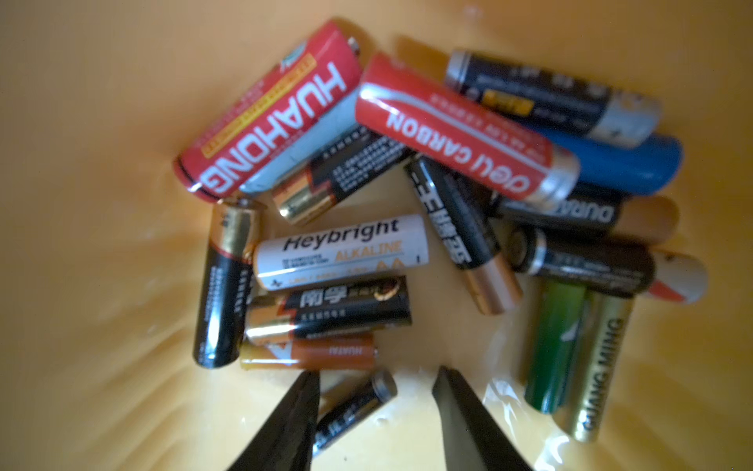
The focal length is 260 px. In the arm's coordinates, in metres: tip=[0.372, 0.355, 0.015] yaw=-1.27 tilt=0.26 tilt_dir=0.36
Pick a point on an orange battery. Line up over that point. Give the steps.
Orange battery: pixel (341, 352)
Going straight down, the gripper lands at: (377, 384)
Offset right in the picture ≈ -0.012 m
Offset up in the picture ≈ 0.018 m
Picture right, in the arm's axes = (cos(yaw), sin(yaw)) = (cos(-1.27), sin(-1.27)) = (0.296, -0.955)
Picture up, in the arm's axes = (-sin(yaw), cos(yaw)) = (0.955, 0.296)
Move = offset right * picture right + offset up * picture up = -0.012 * (0.296, -0.955) + 0.018 * (0.955, 0.296) = (0.014, 0.017) m
Goal = tip + move = (0.372, 0.355) + (0.014, 0.017) = (0.386, 0.372) m
Length of the move = sqrt(0.014^2 + 0.017^2) = 0.022 m
Lined up already (within 0.02 m)? 0.022 >= 0.02, so no
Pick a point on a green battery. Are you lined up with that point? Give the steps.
Green battery: pixel (563, 296)
Going straight down, the gripper lands at: (377, 384)
Offset right in the picture ≈ 0.056 m
Offset up in the picture ≈ 0.036 m
Picture right, in the arm's axes = (cos(yaw), sin(yaw)) = (cos(-1.27), sin(-1.27)) = (0.296, -0.955)
Picture up, in the arm's axes = (-sin(yaw), cos(yaw)) = (0.955, 0.296)
Move = offset right * picture right + offset up * picture up = 0.056 * (0.296, -0.955) + 0.036 * (0.955, 0.296) = (0.051, -0.043) m
Goal = tip + move = (0.372, 0.355) + (0.051, -0.043) = (0.423, 0.312) m
Length of the move = sqrt(0.051^2 + (-0.043)^2) = 0.067 m
Lined up (within 0.02 m)? 0.067 >= 0.02, so no
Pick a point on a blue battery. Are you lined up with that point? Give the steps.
Blue battery: pixel (636, 170)
Going straight down, the gripper lands at: (377, 384)
Offset right in the picture ≈ 0.064 m
Offset up in the picture ≈ 0.070 m
Picture right, in the arm's axes = (cos(yaw), sin(yaw)) = (cos(-1.27), sin(-1.27)) = (0.296, -0.955)
Picture up, in the arm's axes = (-sin(yaw), cos(yaw)) = (0.955, 0.296)
Move = offset right * picture right + offset up * picture up = 0.064 * (0.296, -0.955) + 0.070 * (0.955, 0.296) = (0.086, -0.040) m
Goal = tip + move = (0.372, 0.355) + (0.086, -0.040) = (0.458, 0.315) m
Length of the move = sqrt(0.086^2 + (-0.040)^2) = 0.095 m
Lined up (within 0.02 m)? 0.095 >= 0.02, so no
